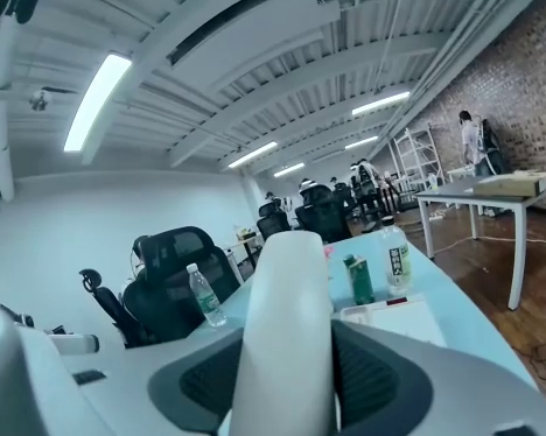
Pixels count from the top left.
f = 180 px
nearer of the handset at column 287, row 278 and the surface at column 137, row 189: the handset at column 287, row 278
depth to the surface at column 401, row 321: 8.3 inches
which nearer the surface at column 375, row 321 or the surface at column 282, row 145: the surface at column 375, row 321
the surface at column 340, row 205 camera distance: 51.1 inches
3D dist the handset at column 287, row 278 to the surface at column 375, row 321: 10.1 inches
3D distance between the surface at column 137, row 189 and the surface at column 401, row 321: 137.4 inches
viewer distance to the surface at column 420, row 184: 145.3 inches
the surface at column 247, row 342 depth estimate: 3.0 inches
